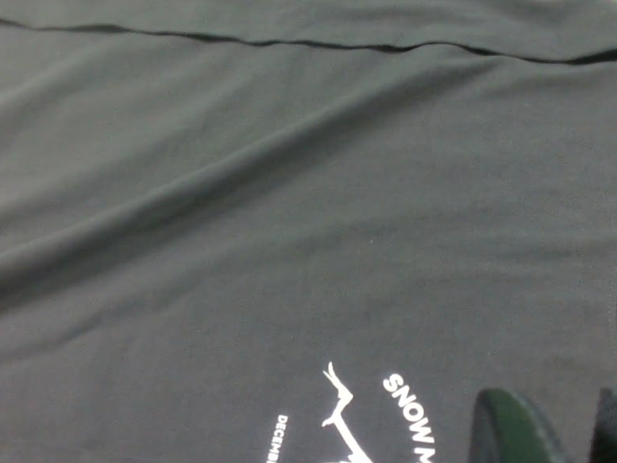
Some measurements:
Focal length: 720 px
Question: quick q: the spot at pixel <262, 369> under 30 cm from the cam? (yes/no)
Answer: no

